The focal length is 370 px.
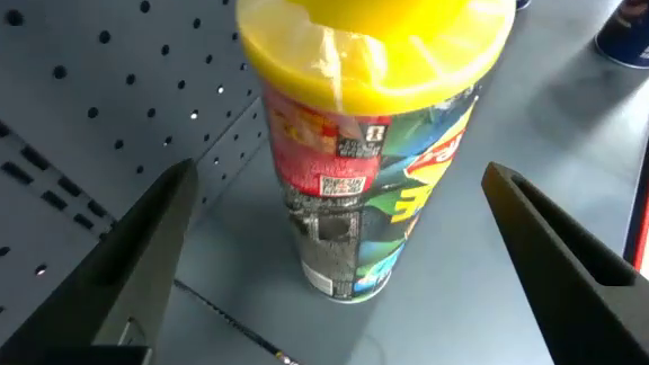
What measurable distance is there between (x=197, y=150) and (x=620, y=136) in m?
0.354

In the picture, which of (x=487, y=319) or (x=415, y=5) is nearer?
(x=415, y=5)

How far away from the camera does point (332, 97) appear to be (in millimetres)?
89

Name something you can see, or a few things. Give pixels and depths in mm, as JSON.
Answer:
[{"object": "can", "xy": [371, 150], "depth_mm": 106}]

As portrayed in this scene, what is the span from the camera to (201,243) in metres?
0.278

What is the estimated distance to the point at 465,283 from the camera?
26.1 centimetres

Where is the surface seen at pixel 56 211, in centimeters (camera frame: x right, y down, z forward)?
(-13.2, 1.4, 17.9)

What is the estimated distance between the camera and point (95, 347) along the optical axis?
0.063 meters

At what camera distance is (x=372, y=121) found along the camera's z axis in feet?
0.312

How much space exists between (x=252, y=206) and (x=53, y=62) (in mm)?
169

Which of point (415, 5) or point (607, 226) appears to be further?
point (607, 226)

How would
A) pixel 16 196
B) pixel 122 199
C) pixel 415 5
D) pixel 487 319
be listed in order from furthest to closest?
pixel 487 319
pixel 122 199
pixel 16 196
pixel 415 5

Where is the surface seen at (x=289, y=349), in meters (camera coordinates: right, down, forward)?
(-0.023, 0.109, 0.239)

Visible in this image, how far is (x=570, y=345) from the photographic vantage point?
0.087 m

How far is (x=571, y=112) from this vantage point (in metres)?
0.349

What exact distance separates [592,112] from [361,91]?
1.167 ft

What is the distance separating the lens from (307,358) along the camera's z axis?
236 millimetres

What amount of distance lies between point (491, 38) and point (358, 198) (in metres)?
0.064
